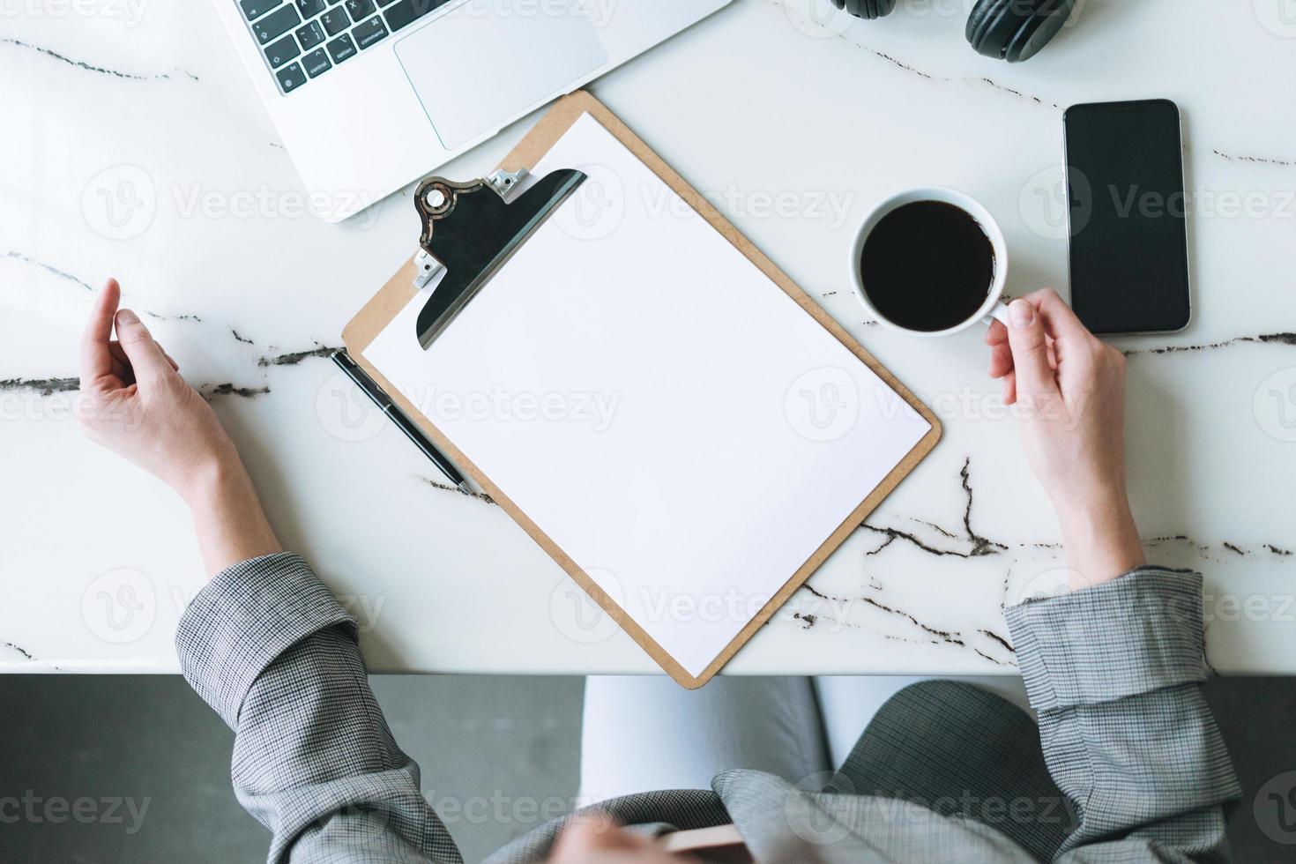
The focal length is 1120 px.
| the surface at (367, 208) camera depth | 29.2 inches. |
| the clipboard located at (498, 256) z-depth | 28.6 inches. |
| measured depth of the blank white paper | 28.2 inches. |
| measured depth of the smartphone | 27.5 inches. |
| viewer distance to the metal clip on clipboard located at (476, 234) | 28.6 inches. |
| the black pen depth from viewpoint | 28.6 inches. |
